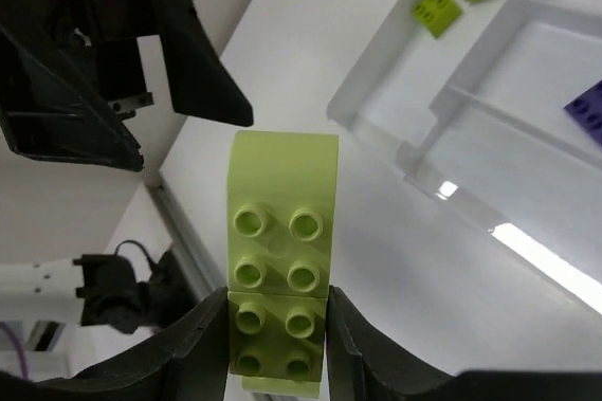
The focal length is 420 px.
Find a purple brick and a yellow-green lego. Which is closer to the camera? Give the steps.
Purple brick: at (597, 111), depth: about 28.0 cm
Yellow-green lego: at (281, 178), depth: about 11.8 cm
Depths: 11.8 < 28.0
Answer: yellow-green lego
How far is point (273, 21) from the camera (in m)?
0.61
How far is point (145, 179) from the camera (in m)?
0.77
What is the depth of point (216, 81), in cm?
26.1
